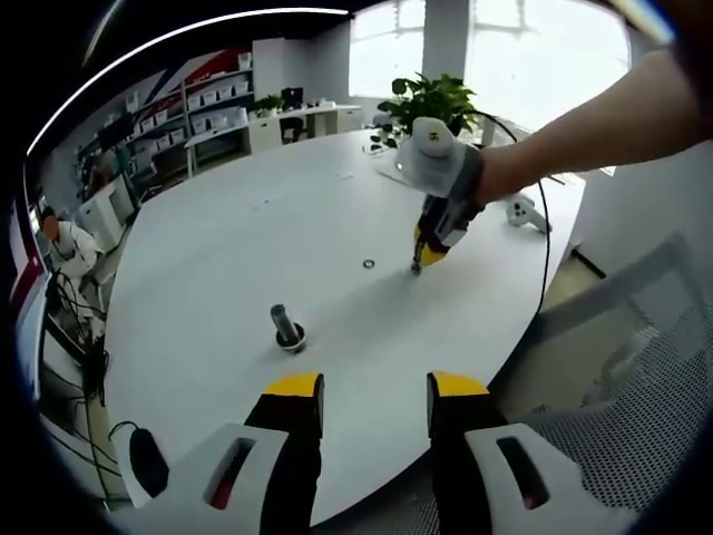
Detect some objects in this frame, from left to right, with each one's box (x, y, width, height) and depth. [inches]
white cabinet: [248, 118, 34, 36], 93.6 in
green potted plant: [248, 95, 36, 22], 98.4 in
black office chair: [280, 88, 25, 56], 114.8 in
white cabinet: [336, 109, 27, 24], 111.2 in
green potted plant: [371, 74, 108, 76], 27.5 in
white game controller: [506, 193, 45, 41], 18.8 in

